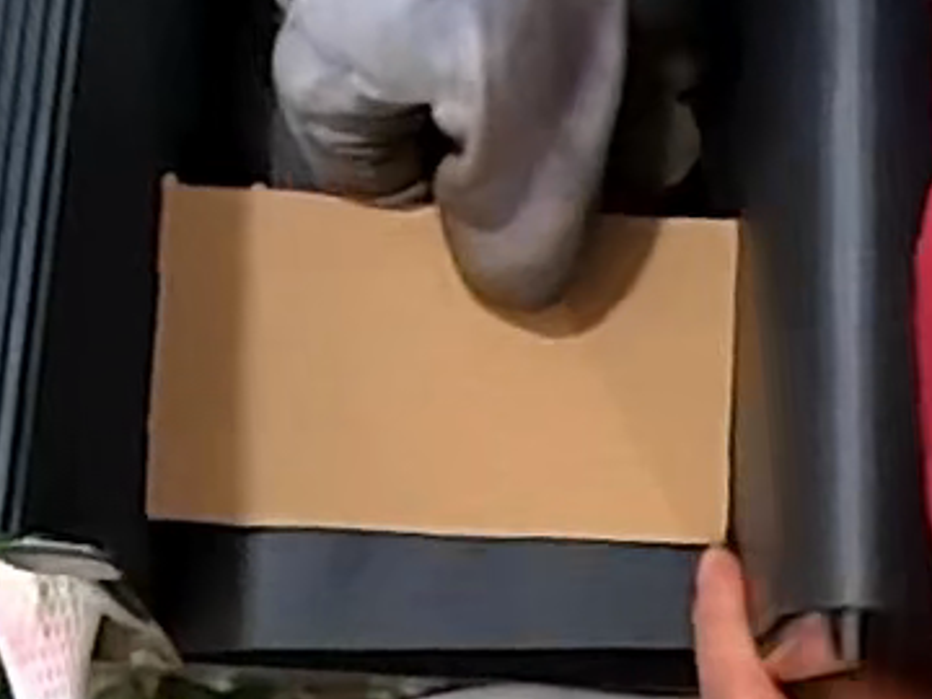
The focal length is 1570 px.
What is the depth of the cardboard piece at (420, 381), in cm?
38.1
